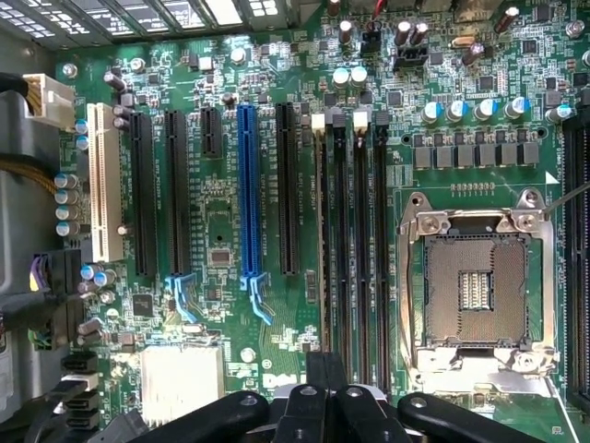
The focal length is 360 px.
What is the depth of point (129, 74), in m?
0.207
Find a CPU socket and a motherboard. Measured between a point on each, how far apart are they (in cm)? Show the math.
CPU socket: pixel (475, 278), depth ≈ 18.7 cm
Motherboard: pixel (222, 232), depth ≈ 20.3 cm
Offset in the image plane ≈ 13.6 cm
Depth offset = 20.3 - 18.7 = 1.6 cm
Straight-line distance = √(offset in the image plane² + depth offset²) = √(13.6² + 1.6²) = 13.7 cm
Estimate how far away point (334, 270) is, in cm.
19.5
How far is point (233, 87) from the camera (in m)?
0.200
